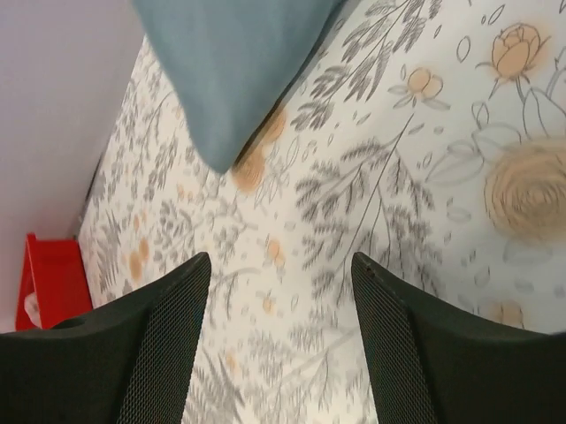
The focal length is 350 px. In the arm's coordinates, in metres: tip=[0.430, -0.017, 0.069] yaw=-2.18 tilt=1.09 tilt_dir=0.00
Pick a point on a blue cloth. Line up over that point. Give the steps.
Blue cloth: at (231, 55)
Spot straight below the gripper: (361, 247)
Error right in the image ≈ -0.080 m
Error up in the image ≈ 0.118 m
Image right, in the arm's axes = (cos(yaw), sin(yaw)) = (cos(-2.18), sin(-2.18)) = (-0.572, -0.820)
Image up, in the arm's axes = (-sin(yaw), cos(yaw)) = (0.820, -0.572)
Move = error right · image right + error up · image up = -0.080 · (-0.572, -0.820) + 0.118 · (0.820, -0.572) = (0.143, -0.002) m
Goal = tip + move = (0.430, -0.017) + (0.143, -0.002) = (0.573, -0.019) m
Length of the move = √(0.143² + (-0.002)²) = 0.143 m
Lined up before the move (within 0.02 m)? 0.143 ≥ 0.02, so no
